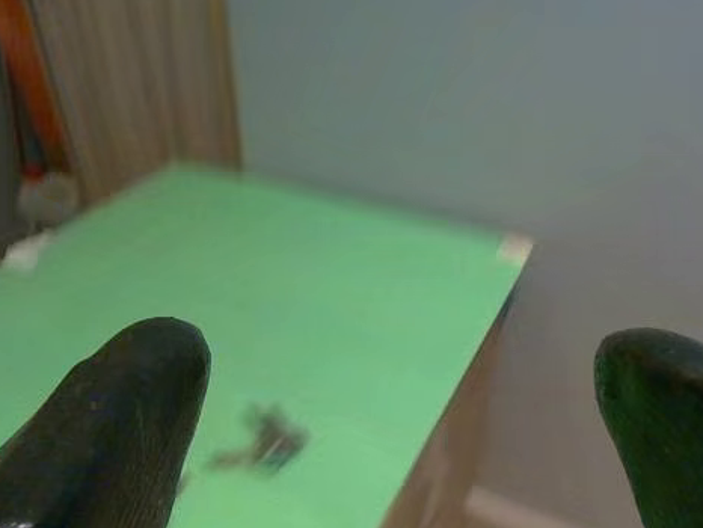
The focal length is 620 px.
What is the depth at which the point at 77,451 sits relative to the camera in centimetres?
6.2

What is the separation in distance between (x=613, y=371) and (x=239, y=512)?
28.5 cm

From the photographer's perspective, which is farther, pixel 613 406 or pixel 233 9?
pixel 233 9

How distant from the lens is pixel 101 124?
3.037ft

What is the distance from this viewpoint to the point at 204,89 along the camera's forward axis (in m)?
0.775

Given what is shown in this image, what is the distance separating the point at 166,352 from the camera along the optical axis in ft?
0.279

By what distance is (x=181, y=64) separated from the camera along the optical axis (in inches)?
31.07

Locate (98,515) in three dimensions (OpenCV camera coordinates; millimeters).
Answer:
(-26, 26, 61)

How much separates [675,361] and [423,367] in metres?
0.356

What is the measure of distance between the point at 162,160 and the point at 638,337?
2.900 feet

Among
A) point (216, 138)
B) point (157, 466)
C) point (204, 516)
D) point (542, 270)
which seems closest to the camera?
point (157, 466)

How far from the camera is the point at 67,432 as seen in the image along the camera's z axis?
0.064 metres

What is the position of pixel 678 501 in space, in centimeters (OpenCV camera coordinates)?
(4.2, 3.1, 7.7)

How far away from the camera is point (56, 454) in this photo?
61 mm

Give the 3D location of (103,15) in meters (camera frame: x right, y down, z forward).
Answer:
(-0.326, -0.326, 0.823)

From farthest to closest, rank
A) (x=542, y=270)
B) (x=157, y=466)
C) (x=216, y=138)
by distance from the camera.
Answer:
(x=216, y=138) → (x=542, y=270) → (x=157, y=466)

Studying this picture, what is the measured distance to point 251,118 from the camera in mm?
674

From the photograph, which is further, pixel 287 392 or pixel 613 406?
pixel 287 392

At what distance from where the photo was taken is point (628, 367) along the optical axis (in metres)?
0.089

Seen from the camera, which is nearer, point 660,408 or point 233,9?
point 660,408

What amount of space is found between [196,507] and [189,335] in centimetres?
27.9

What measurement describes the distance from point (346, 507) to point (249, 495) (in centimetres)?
5.5

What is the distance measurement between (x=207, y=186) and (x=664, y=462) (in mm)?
668
